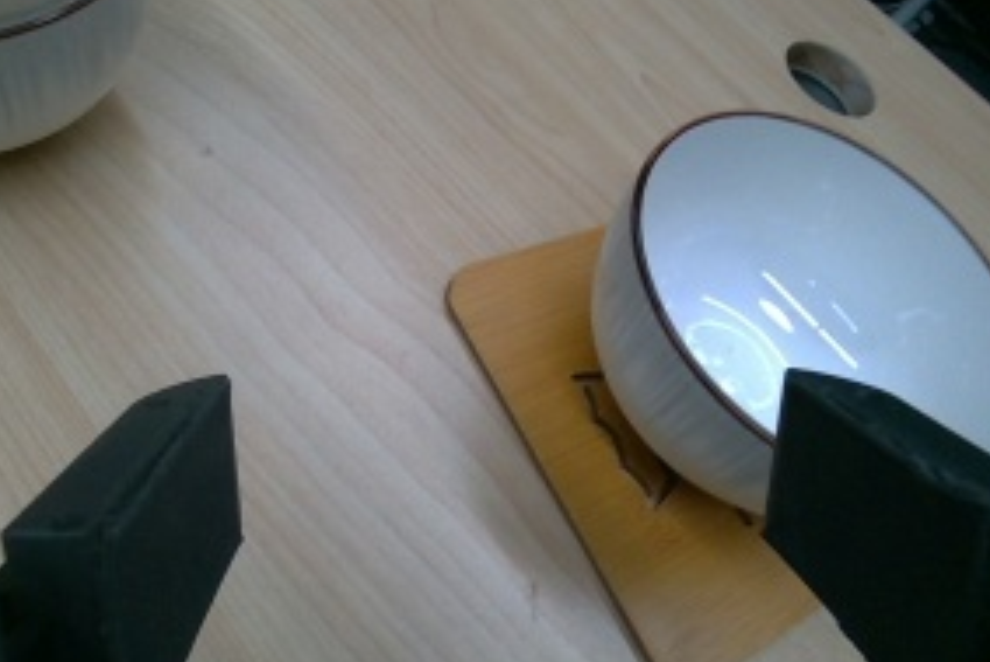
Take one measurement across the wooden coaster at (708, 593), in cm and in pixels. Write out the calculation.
True span: about 13.7 cm
Edges: (513, 257), (745, 656)
Span in the image = sqrt((745 - 513)^2 + (656 - 257)^2) = 462 px
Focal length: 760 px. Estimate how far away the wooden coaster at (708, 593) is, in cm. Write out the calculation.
Distance = focal length * true span / span in the image = 760 * 13.7 / 462 = 22.5 cm
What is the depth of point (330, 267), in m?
0.23
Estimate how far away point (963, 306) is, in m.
0.22
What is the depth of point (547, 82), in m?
0.30
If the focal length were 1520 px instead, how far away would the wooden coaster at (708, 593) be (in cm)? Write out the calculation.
Distance = focal length * true span / span in the image = 1520 * 13.7 / 462 = 45.1 cm
